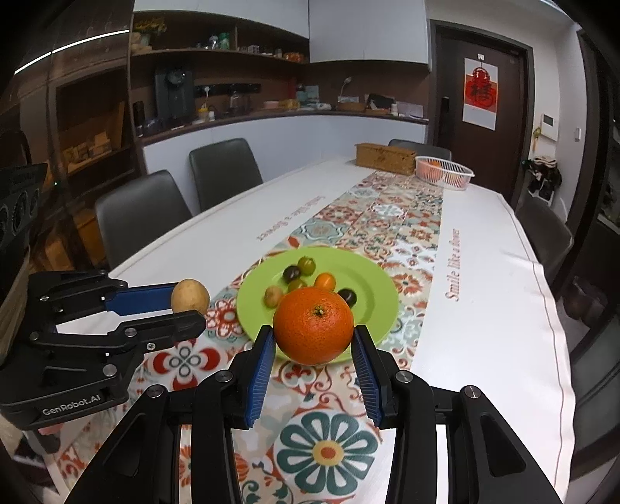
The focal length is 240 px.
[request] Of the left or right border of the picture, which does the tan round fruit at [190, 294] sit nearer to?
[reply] Left.
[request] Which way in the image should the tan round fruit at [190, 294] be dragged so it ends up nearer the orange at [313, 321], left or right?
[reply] Right.
